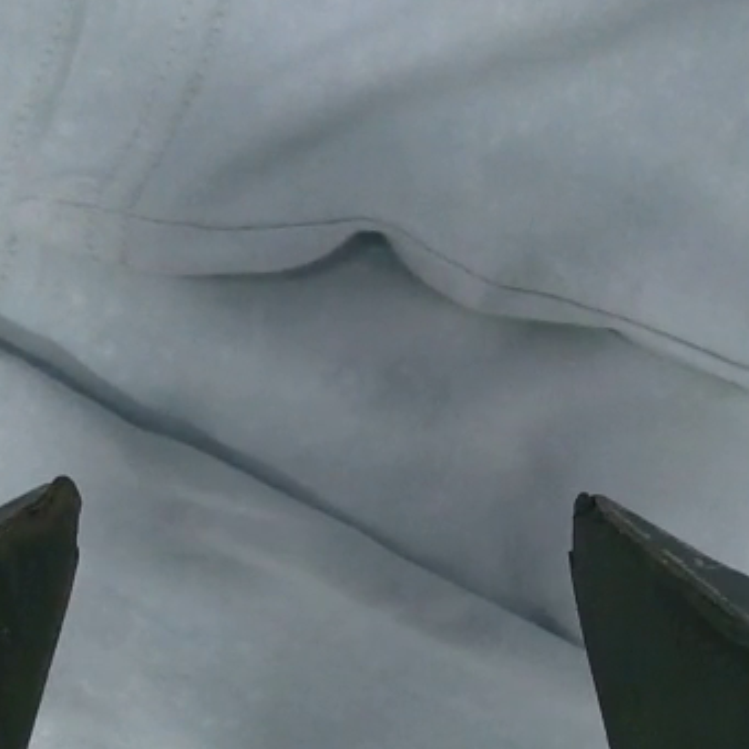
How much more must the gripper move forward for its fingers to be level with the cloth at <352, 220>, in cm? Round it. Approx. 6 cm.
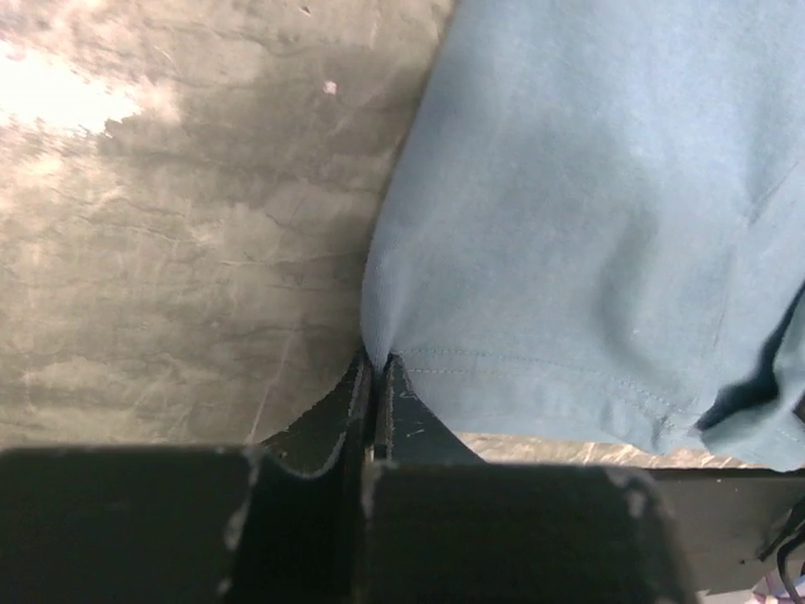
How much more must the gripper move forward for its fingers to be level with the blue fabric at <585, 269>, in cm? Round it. Approx. 3 cm.
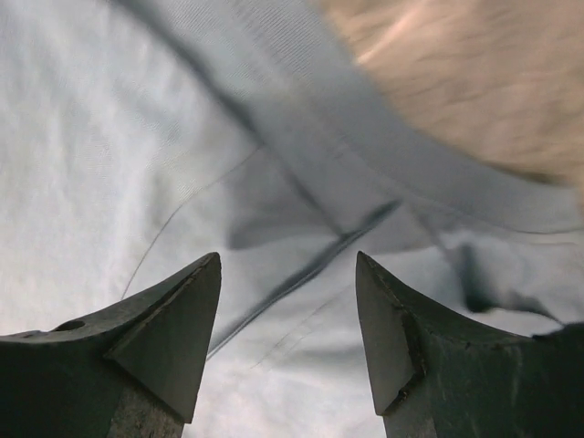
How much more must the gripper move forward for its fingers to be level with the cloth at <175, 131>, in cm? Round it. Approx. 3 cm.
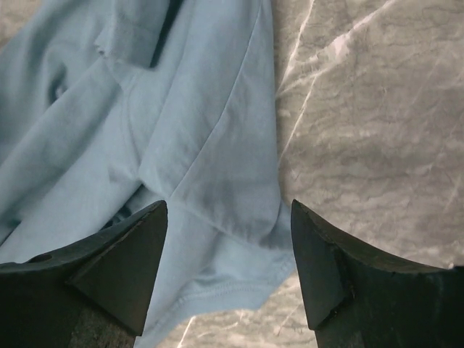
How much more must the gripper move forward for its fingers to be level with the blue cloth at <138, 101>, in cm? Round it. Approx. 8 cm.
